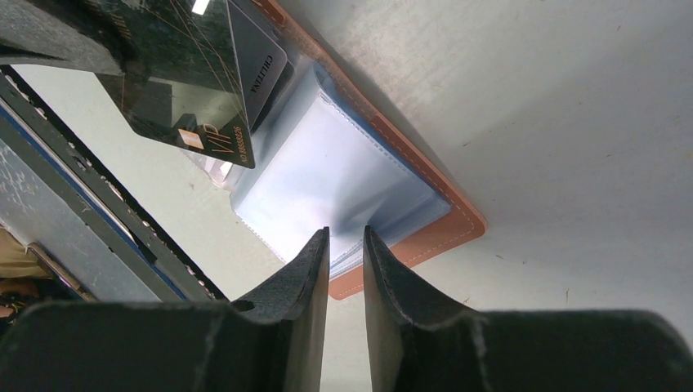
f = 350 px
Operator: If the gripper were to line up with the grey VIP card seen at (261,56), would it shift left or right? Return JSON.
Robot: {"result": "left"}
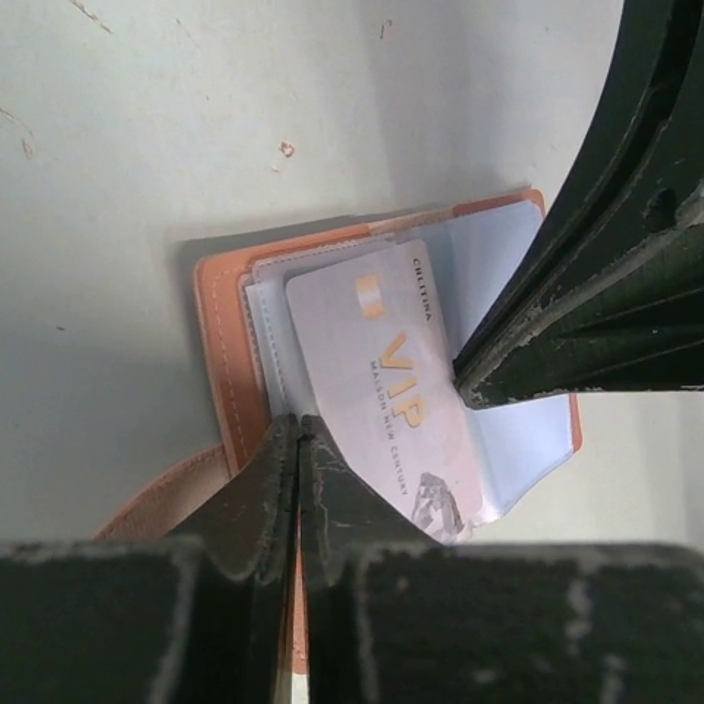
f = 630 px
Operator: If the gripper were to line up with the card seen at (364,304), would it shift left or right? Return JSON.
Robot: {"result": "right"}
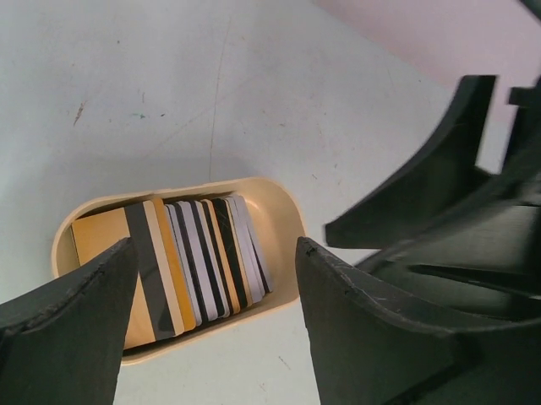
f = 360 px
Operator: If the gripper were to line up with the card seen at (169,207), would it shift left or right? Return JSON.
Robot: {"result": "left"}
